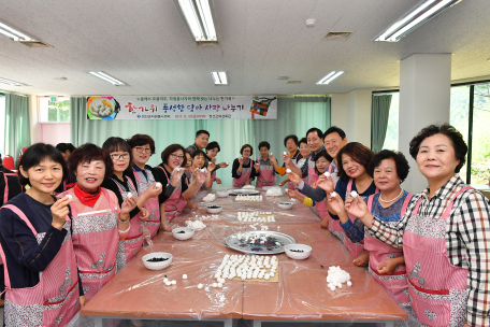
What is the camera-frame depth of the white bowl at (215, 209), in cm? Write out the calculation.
Opposite edges: (206, 208), (222, 208)
Actual span across the line of sight ≈ 17.8 cm
Span in the image = 222 - 206 = 16 px
Focal length ≈ 280 px
Distance from the camera = focal length × actual span / span in the image = 280 × 17.8 / 16 = 311.5 cm
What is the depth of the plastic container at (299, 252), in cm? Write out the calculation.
Opposite edges: (284, 250), (311, 251)
Actual span across the line of sight ≈ 17.7 cm
Span in the image = √((311 - 284)² + (251 - 250)²) = 27 px
Distance from the camera = focal length × actual span / span in the image = 280 × 17.7 / 27 = 183.6 cm
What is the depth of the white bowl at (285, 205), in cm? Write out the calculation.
Opposite edges: (277, 204), (293, 204)
Actual span across the line of sight ≈ 19.4 cm
Span in the image = 293 - 277 = 16 px
Distance from the camera = focal length × actual span / span in the image = 280 × 19.4 / 16 = 339.5 cm
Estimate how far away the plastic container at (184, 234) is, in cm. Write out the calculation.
Opposite edges: (171, 231), (194, 231)
Actual span across the line of sight ≈ 18.1 cm
Span in the image = 194 - 171 = 23 px
Distance from the camera = focal length × actual span / span in the image = 280 × 18.1 / 23 = 220.3 cm
